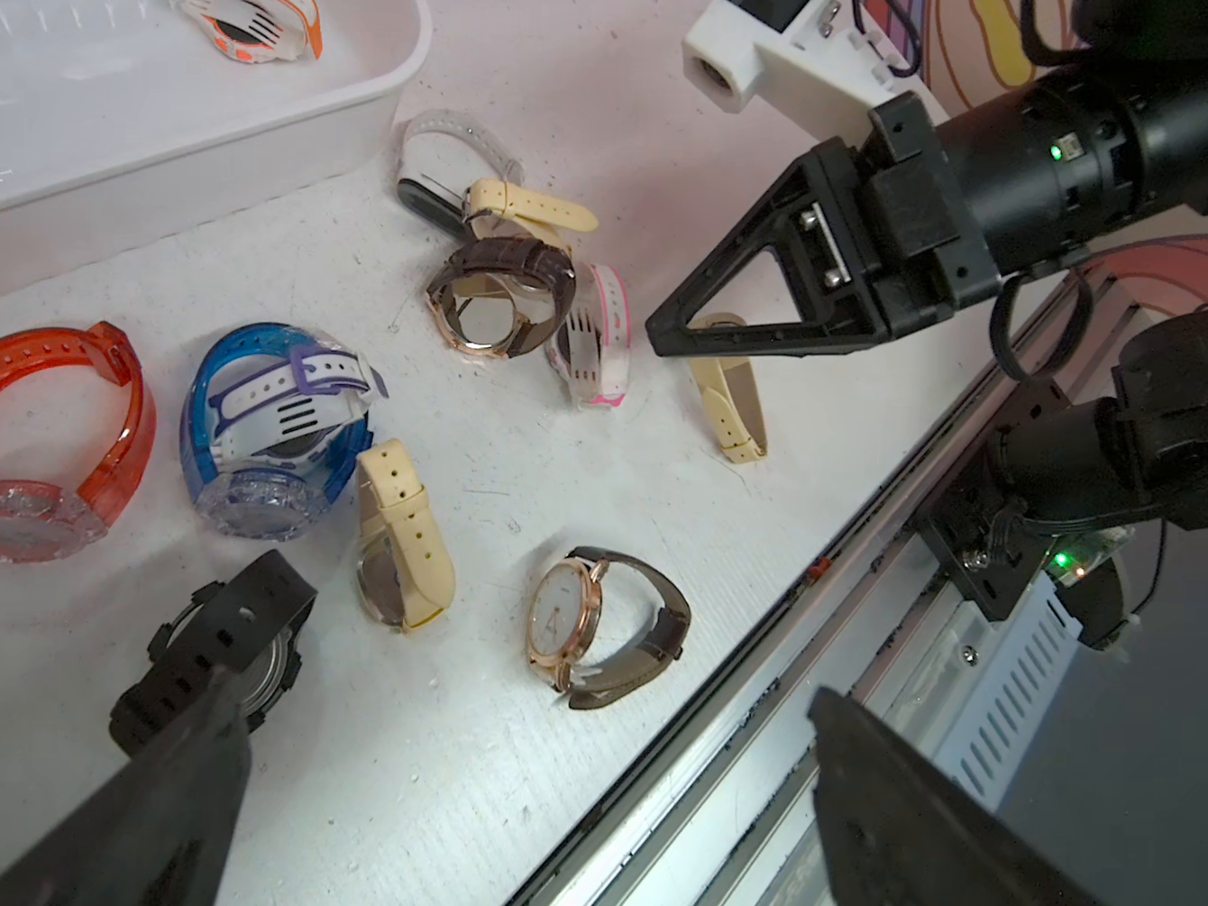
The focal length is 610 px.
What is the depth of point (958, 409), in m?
0.405
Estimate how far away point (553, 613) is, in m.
0.239
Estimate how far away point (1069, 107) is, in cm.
19.6
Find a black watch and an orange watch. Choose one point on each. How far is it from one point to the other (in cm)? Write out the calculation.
Black watch: pixel (239, 626), depth ≈ 16.3 cm
Orange watch: pixel (16, 521), depth ≈ 17.7 cm
Gap across the image ≈ 7.6 cm
Depth gap = 17.7 − 16.3 = 1.4 cm
Total distance = √(gap across the image² + depth gap²) = √(7.6² + 1.4²) = 7.7 cm
